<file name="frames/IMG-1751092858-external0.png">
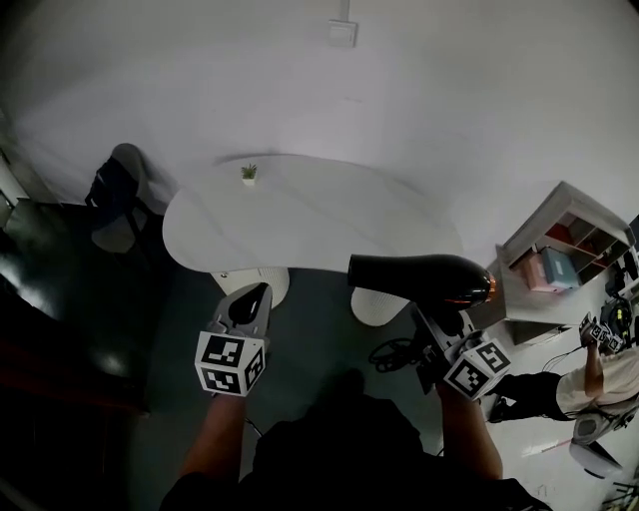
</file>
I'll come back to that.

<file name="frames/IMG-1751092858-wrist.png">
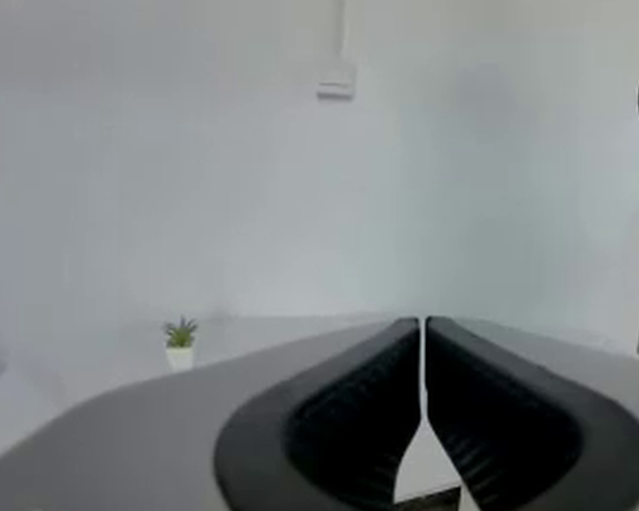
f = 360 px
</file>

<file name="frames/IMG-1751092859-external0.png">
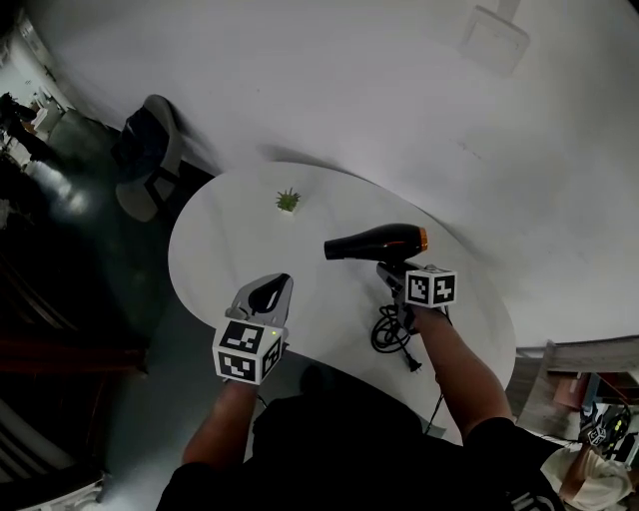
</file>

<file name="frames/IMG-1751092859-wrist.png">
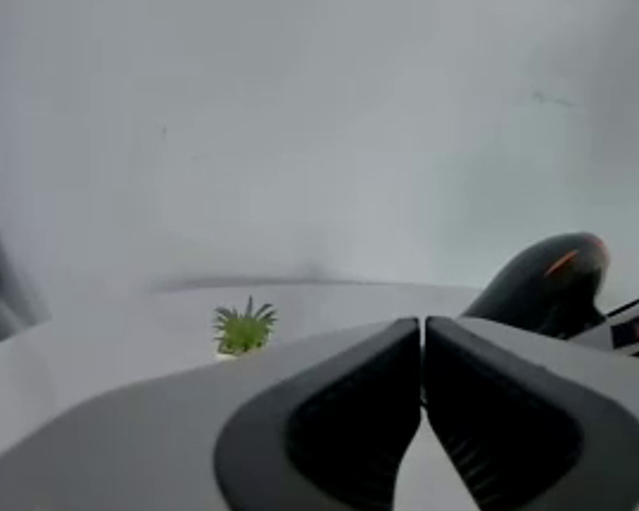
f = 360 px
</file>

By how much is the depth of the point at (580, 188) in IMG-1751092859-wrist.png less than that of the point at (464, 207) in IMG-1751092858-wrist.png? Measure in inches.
16.9 in.
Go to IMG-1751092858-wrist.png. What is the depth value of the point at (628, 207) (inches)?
About 35.1 in.
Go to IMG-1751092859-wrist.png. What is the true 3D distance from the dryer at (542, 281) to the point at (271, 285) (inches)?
About 15.8 in.
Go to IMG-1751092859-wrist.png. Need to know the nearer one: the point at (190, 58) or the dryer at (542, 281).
The dryer at (542, 281).
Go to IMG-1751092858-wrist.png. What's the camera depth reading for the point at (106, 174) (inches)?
About 33.1 in.
